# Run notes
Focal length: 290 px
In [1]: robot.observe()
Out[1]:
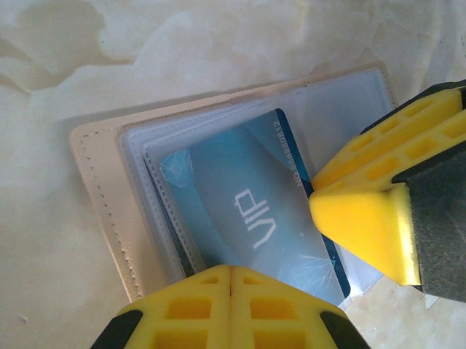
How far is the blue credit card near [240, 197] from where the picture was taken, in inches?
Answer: 4.1
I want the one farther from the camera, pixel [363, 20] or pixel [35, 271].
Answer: pixel [363, 20]
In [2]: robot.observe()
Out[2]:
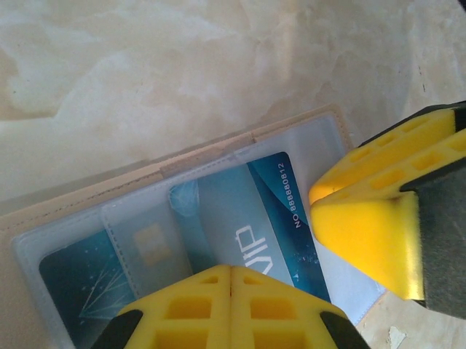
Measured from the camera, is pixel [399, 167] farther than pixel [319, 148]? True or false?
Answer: False
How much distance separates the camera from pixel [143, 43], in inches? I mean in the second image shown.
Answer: 4.1
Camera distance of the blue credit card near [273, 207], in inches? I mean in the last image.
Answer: 4.5
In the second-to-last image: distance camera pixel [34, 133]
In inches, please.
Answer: 3.4
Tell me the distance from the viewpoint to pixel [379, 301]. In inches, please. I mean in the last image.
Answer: 6.0
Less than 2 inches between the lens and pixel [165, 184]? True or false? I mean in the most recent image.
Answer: False
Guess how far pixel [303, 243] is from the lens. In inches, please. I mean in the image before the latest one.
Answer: 4.5
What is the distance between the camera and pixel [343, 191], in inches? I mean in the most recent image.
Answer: 4.0
